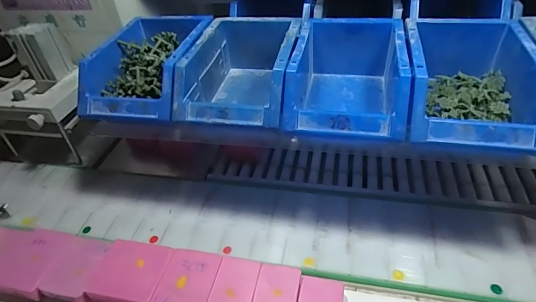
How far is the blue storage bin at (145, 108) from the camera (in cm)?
46.1
